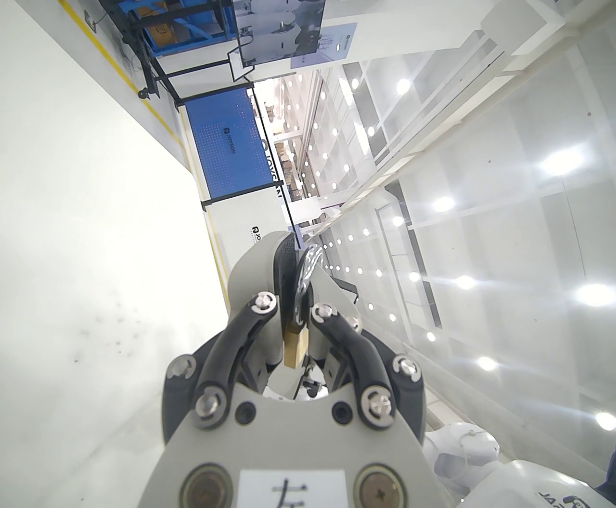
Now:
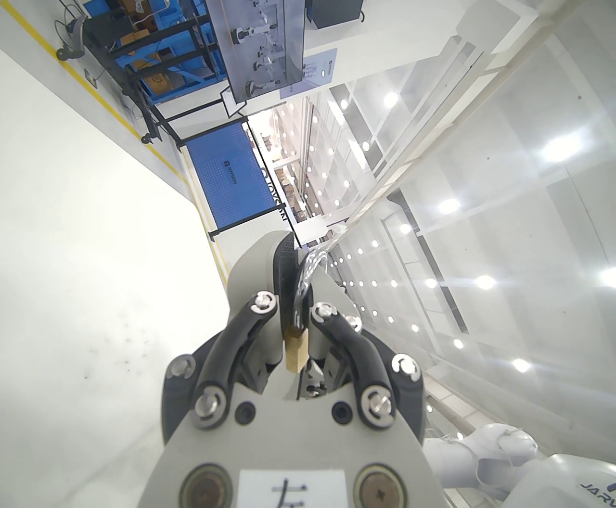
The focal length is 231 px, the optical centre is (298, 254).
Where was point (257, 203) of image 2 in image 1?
[254, 177]
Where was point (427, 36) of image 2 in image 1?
[450, 25]
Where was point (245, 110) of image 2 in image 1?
[251, 75]
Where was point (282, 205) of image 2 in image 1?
[279, 182]
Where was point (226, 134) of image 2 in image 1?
[229, 99]
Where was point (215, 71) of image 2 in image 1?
[225, 29]
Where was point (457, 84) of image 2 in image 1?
[472, 81]
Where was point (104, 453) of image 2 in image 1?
[94, 437]
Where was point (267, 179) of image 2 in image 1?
[267, 152]
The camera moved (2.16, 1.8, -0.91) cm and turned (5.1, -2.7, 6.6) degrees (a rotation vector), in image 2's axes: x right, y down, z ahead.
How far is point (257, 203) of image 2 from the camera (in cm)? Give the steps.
Match in image 1: (254, 177)
Lens distortion: small
With the camera's turn undone = (254, 177) rotated by (-5.1, 2.7, -6.6) degrees = (259, 204)
Parallax in x = 259 - 257 = 2 px, too small to triangulate
Estimated depth ~ 337.6 cm
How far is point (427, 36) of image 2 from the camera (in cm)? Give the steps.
Match in image 1: (450, 25)
Lens distortion: too large to triangulate
Estimated depth ~ 290.6 cm
